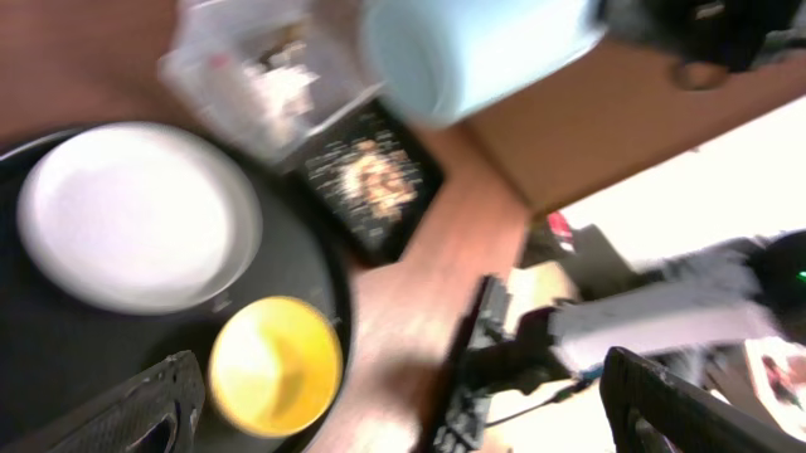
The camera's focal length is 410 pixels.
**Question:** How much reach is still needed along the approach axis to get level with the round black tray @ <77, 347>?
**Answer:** About 17.1 cm.

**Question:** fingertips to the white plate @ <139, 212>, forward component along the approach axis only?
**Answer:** About 28.1 cm.

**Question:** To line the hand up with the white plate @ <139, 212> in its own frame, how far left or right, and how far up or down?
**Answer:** Left 25.1 cm and down 8.4 cm.

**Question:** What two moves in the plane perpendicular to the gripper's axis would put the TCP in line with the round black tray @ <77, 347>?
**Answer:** Left 25.4 cm and down 15.2 cm.

